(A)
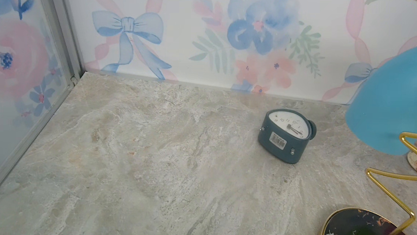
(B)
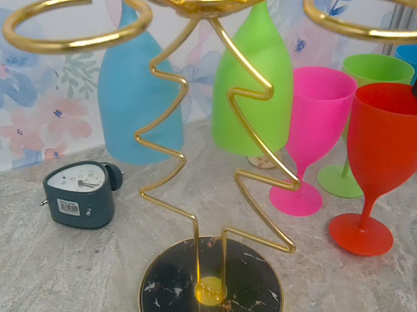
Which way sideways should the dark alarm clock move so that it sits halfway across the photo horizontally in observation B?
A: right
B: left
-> A: right
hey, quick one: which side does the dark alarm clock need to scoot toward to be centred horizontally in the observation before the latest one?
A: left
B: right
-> A: left
